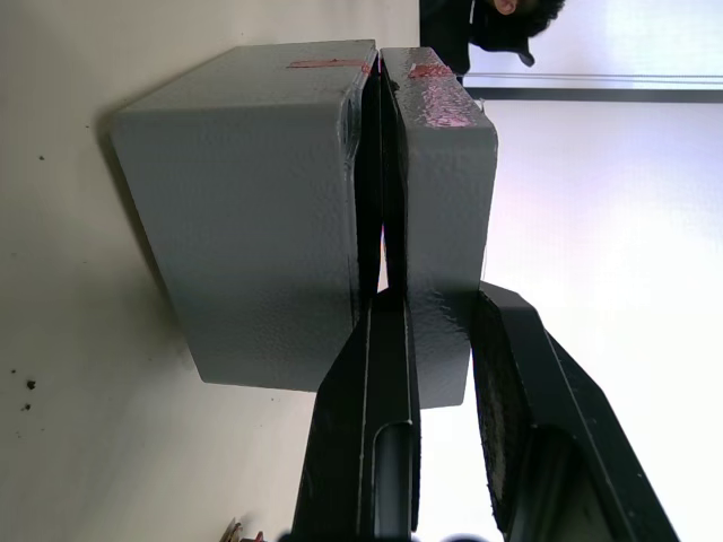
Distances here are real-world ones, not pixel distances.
Determine the distance from the point at (279, 208) to the point at (277, 166). Reply in plain English.
Around 0.8 cm, point to point.
what is distance of the point at (421, 242) to the camera
Reply in plain English.
Somewhere near 8.0 cm.
How distant is the point at (421, 242) from the point at (303, 92)? Reply in plain English.
Around 3.5 cm, point to point.
Give an estimate of the distance between the point at (179, 164) and the point at (81, 97). Reply in plain English.
Roughly 1.9 cm.
Check which of the point at (179, 164) and the point at (402, 73) is farther from the camera. Reply in plain English.
The point at (402, 73) is more distant.
